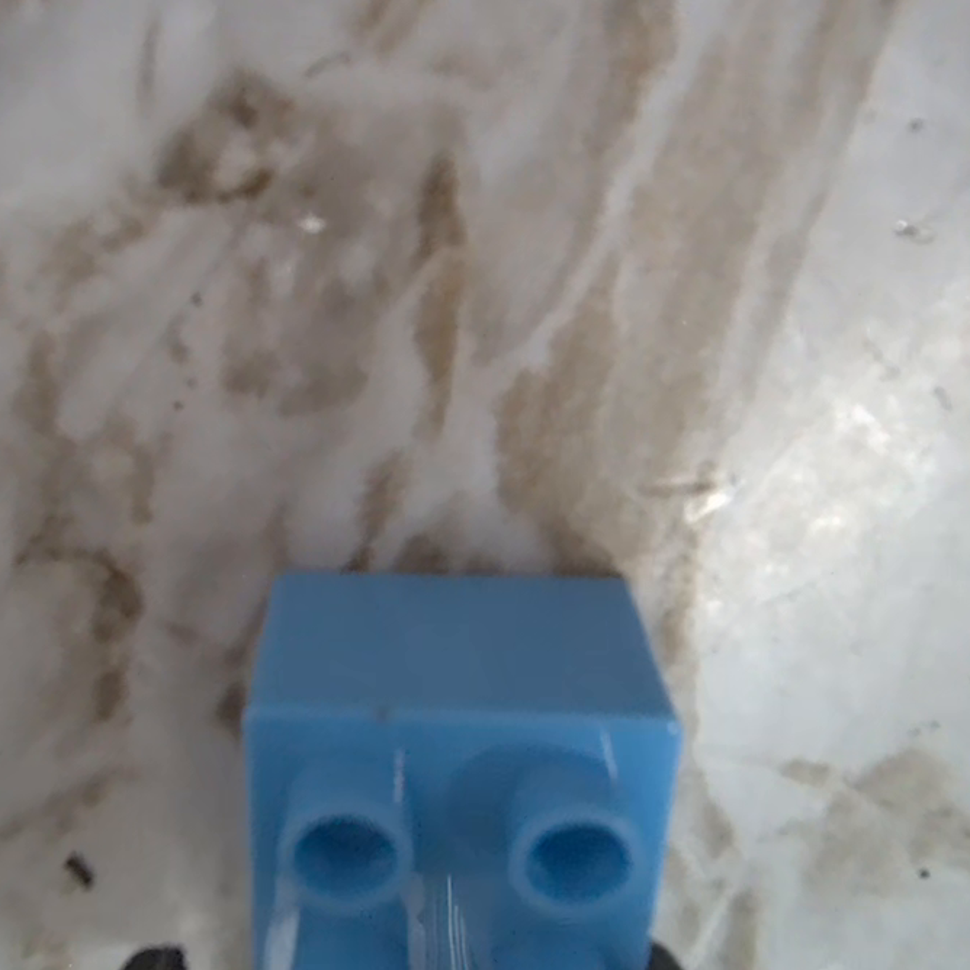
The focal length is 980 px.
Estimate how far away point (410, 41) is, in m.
0.071
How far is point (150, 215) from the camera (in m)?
0.075
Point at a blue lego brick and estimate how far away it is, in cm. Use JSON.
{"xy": [466, 736], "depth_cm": 7.0}
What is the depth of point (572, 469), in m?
0.083
